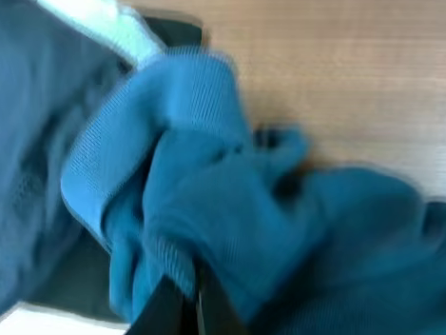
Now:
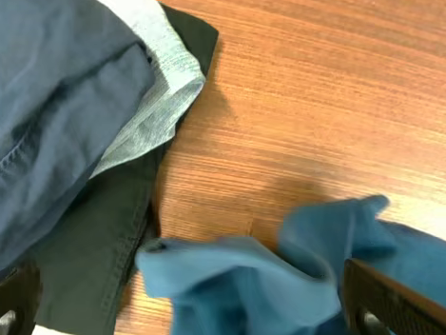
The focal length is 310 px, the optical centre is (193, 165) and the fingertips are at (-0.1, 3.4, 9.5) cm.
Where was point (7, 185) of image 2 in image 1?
[26, 209]
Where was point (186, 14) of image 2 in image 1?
[169, 21]
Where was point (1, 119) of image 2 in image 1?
[11, 153]
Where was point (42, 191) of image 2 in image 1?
[56, 209]
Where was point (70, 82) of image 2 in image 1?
[60, 111]
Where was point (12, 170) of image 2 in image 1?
[28, 199]
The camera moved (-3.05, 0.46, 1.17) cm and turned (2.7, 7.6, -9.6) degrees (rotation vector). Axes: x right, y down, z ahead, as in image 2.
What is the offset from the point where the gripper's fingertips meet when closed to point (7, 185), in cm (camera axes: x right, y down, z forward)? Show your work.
In image 1: (26, 209)
Lens distortion: small
With the camera's turn undone = (26, 209) rotated by (-2.7, -7.6, 9.6) degrees = (-40, 194)
Parallax in x = -40 - 7 = -47 px
Pixels from centre = -40 - 193 = -233 px
Depth = (focal length · move right - pixels from centre · move ahead) / parallax = (310 · (-3.05) - (-233) · 1.17) / (-47) = (-945.5 - (-272.61)) / (-47) = -672.89 / (-47) = 14.3 cm
Right of the camera = (x - centre x) · depth / focal length = (7 - 193) · 14.3 / 310 = -8.6 cm
Down from the camera = (y - centre y) · depth / focal length = (185 - 165) · 14.3 / 310 = 0.9 cm
From the fingertips = (right, down, depth) - fingertips = (-8.6, 0.9, 14.3) - (-0.1, 3.4, 9.5) = (-8.5, -2.5, 4.8) cm
Is that point where the fingertips would close? no
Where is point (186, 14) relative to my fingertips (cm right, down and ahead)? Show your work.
In image 1: (169, 21)
Lens distortion: small
With the camera's turn undone = (169, 21) rotated by (-2.7, -7.6, 9.6) degrees = (151, 31)
Parallax in x = 151 - 186 = -35 px
Pixels from centre = 151 - 193 = -42 px
Depth = (focal length · move right - pixels from centre · move ahead) / parallax = (310 · (-3.05) - (-42) · 1.17) / (-35) = (-945.5 - (-49.14)) / (-35) = -896.36 / (-35) = 25.6 cm
Right of the camera = (x - centre x) · depth / focal length = (186 - 193) · 25.6 / 310 = -0.6 cm
Down from the camera = (y - centre y) · depth / focal length = (14 - 165) · 25.6 / 310 = -12.5 cm
From the fingertips = (right, down, depth) - fingertips = (-0.6, -12.5, 25.6) - (-0.1, 3.4, 9.5) = (-0.5, -15.9, 16.1) cm
Is that point where the fingertips would close? no
